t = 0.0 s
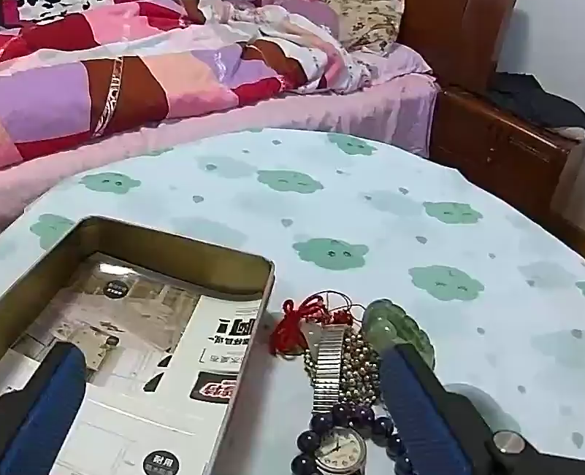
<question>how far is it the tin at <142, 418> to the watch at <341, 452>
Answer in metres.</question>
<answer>0.115</answer>
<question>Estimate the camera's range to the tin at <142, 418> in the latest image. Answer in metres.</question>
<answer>0.231</answer>
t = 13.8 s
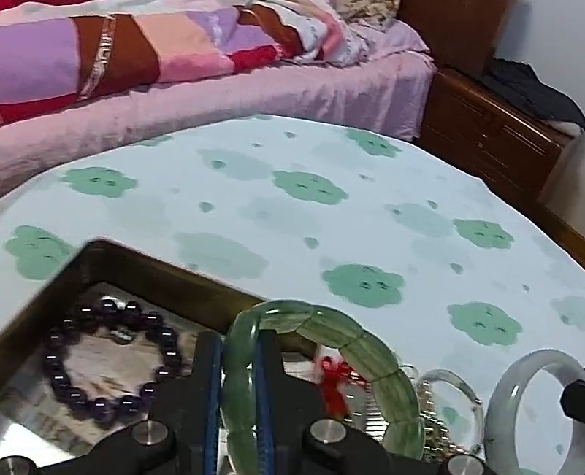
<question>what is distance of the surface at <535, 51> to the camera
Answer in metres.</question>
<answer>1.484</answer>
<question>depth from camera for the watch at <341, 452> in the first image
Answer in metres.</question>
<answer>0.236</answer>
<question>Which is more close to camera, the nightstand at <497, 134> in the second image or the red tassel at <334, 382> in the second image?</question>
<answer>red tassel</answer>
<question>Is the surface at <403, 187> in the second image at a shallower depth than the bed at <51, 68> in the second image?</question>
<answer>yes</answer>
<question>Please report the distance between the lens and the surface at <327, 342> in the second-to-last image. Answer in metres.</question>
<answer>0.296</answer>
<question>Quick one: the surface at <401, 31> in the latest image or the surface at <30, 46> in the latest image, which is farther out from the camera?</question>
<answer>surface at <401, 31> in the latest image</answer>
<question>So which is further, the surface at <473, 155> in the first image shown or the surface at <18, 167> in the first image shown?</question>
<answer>surface at <473, 155> in the first image shown</answer>
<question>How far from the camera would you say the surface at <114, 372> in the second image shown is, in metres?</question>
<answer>0.231</answer>
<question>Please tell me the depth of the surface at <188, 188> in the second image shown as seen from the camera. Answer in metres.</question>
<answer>0.377</answer>
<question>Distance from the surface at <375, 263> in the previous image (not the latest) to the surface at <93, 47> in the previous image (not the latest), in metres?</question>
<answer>0.997</answer>
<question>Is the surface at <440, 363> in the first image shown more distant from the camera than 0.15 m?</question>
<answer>yes</answer>
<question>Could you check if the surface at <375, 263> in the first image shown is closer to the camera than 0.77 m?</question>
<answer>yes</answer>
